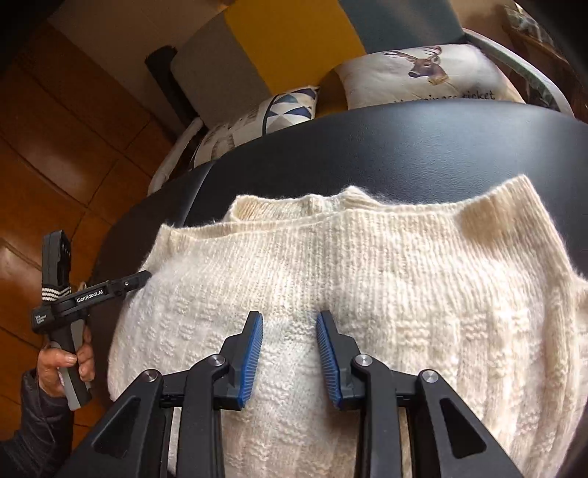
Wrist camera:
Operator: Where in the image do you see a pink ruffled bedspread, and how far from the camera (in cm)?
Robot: There isn't a pink ruffled bedspread in this view.
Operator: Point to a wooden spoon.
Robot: I can't answer that: there isn't a wooden spoon in the photo.
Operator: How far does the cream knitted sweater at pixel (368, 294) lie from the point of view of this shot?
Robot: Roughly 11.2cm from the viewpoint.
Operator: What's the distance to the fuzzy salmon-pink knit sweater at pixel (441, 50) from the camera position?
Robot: I don't see any fuzzy salmon-pink knit sweater in this image.
